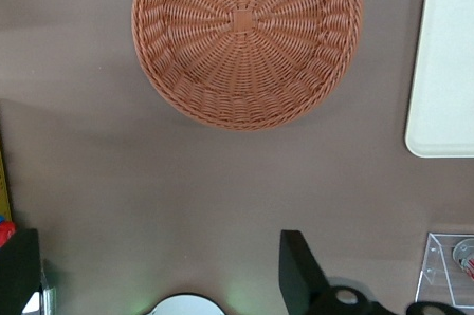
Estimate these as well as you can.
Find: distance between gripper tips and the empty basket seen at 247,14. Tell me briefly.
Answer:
Around 43.9 centimetres, I'd say.
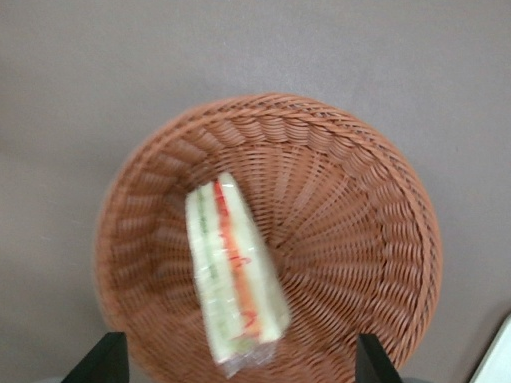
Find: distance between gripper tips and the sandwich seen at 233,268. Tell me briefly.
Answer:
Around 12.3 centimetres, I'd say.
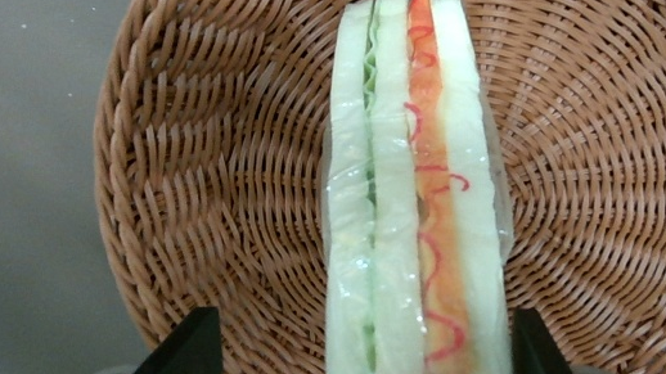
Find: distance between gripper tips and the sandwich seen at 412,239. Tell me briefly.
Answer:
Around 4.3 centimetres, I'd say.
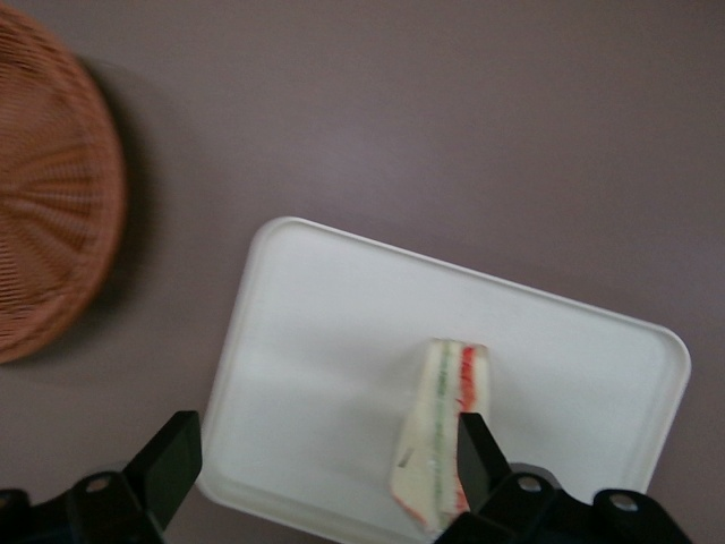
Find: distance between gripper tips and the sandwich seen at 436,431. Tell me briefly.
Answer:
Around 18.5 centimetres, I'd say.
